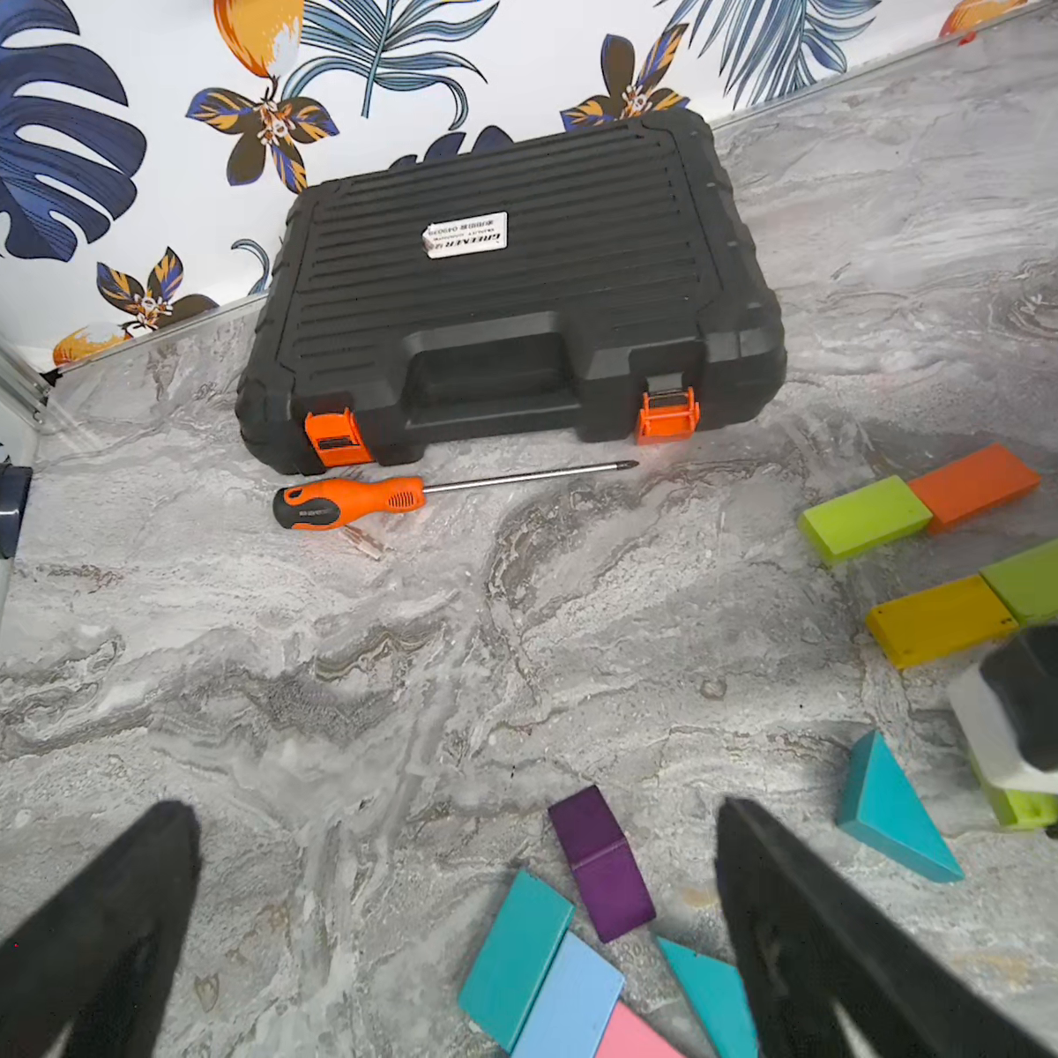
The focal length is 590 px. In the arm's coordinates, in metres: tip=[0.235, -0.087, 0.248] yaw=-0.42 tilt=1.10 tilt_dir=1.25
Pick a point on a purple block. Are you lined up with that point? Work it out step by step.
Purple block: at (590, 835)
Spot straight below the gripper: (550, 912)
Offset right in the image ≈ 0.022 m
Offset up in the image ≈ 0.029 m
Image right, in the arm's axes = (cos(yaw), sin(yaw)) = (cos(-0.42), sin(-0.42)) = (0.913, -0.408)
Image up, in the arm's axes = (-sin(yaw), cos(yaw)) = (0.408, 0.913)
Move = offset right * image right + offset up * image up = 0.022 * (0.913, -0.408) + 0.029 * (0.408, 0.913) = (0.032, 0.018) m
Target = tip + move = (0.235, -0.087) + (0.032, 0.018) = (0.267, -0.069) m
Distance to move = sqrt(0.032^2 + 0.018^2) = 0.037 m
Lined up (within 0.02 m)? 0.037 >= 0.02, so no
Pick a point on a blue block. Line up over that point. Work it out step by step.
Blue block: at (584, 982)
Spot straight below the gripper: (550, 912)
Offset right in the image ≈ 0.013 m
Offset up in the image ≈ -0.025 m
Image right, in the arm's axes = (cos(yaw), sin(yaw)) = (cos(-0.42), sin(-0.42)) = (0.913, -0.408)
Image up, in the arm's axes = (-sin(yaw), cos(yaw)) = (0.408, 0.913)
Move = offset right * image right + offset up * image up = 0.013 * (0.913, -0.408) + (-0.025) * (0.408, 0.913) = (0.002, -0.028) m
Target = tip + move = (0.235, -0.087) + (0.002, -0.028) = (0.237, -0.115) m
Distance to move = sqrt(0.002^2 + (-0.028)^2) = 0.028 m
Lined up already (within 0.02 m)? 0.028 >= 0.02, so no
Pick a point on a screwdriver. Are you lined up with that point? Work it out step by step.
Screwdriver: at (325, 504)
Spot straight below the gripper: (550, 912)
Offset right in the image ≈ -0.134 m
Offset up in the image ≈ 0.226 m
Image right, in the arm's axes = (cos(yaw), sin(yaw)) = (cos(-0.42), sin(-0.42)) = (0.913, -0.408)
Image up, in the arm's axes = (-sin(yaw), cos(yaw)) = (0.408, 0.913)
Move = offset right * image right + offset up * image up = -0.134 * (0.913, -0.408) + 0.226 * (0.408, 0.913) = (-0.030, 0.261) m
Target = tip + move = (0.235, -0.087) + (-0.030, 0.261) = (0.205, 0.174) m
Distance to move = sqrt((-0.030)^2 + 0.261^2) = 0.263 m
Lined up (within 0.02 m)? 0.263 >= 0.02, so no
